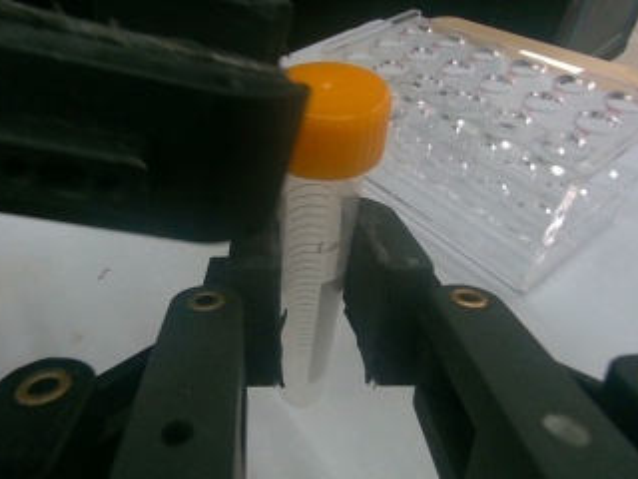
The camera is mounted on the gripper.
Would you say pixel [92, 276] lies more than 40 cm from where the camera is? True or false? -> false
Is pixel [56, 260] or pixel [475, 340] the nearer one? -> pixel [475, 340]
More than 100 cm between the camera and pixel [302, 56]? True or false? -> false
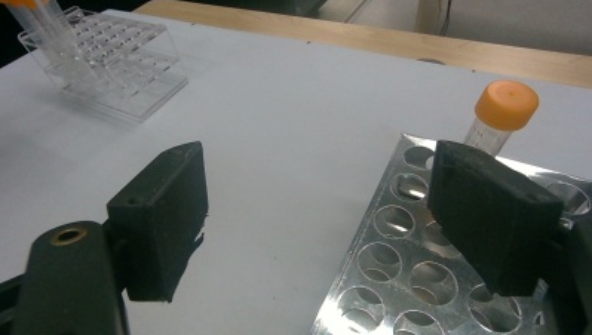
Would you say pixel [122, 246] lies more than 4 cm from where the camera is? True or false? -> true
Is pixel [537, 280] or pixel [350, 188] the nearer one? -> pixel [537, 280]
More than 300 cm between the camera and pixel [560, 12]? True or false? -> false
